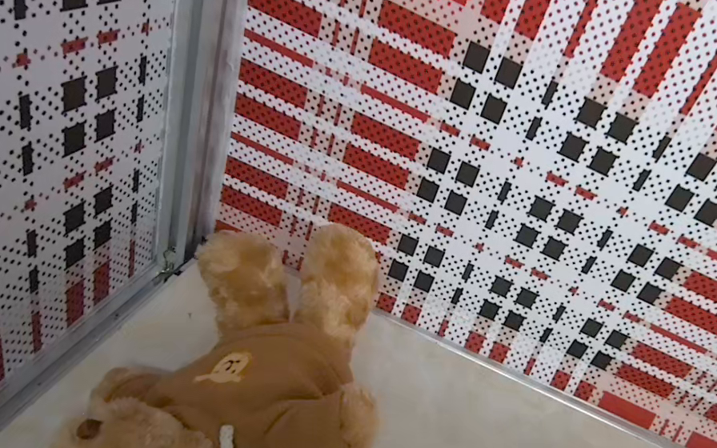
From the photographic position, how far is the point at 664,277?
0.494 metres

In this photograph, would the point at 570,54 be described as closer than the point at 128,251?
Yes

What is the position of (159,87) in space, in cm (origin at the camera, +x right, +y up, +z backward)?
(-16.6, 11.1, -52.6)

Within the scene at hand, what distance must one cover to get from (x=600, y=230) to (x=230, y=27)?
0.388 meters

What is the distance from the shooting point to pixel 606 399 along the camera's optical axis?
1.938ft

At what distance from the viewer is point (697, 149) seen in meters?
0.426

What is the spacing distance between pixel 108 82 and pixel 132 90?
1.25 inches

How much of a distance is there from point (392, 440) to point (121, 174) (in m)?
0.323

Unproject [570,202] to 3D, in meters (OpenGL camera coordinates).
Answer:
(0.208, 0.020, -0.494)

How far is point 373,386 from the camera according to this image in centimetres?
51.1

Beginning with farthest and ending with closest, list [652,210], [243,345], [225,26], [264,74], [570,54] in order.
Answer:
[264,74], [225,26], [652,210], [570,54], [243,345]

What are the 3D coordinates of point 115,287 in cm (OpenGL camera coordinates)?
(-22.8, -6.0, -58.6)

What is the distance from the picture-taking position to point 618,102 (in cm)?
43.5

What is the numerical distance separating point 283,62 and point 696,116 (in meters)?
0.375

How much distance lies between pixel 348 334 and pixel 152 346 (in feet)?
0.584

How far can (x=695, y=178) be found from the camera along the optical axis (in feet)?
1.434

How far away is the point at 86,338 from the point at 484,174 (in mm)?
392

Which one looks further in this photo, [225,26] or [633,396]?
[633,396]

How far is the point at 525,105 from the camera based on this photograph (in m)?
0.468

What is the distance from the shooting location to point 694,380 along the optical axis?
53.6 centimetres

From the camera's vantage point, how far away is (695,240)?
0.464 metres

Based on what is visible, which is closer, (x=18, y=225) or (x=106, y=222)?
(x=18, y=225)

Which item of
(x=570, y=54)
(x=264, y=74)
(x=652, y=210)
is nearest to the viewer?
(x=570, y=54)
